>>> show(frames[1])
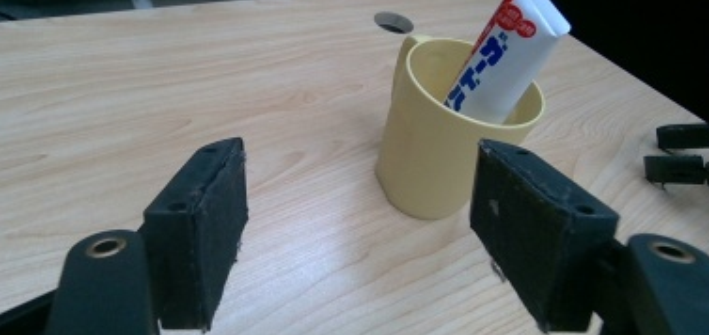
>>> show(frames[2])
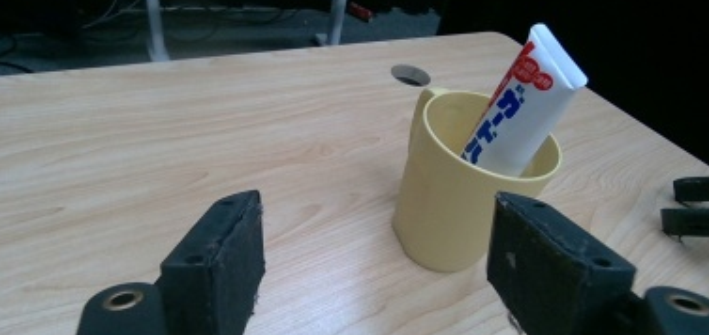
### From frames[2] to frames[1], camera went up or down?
down

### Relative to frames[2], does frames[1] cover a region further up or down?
down

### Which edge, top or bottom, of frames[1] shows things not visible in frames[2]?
bottom

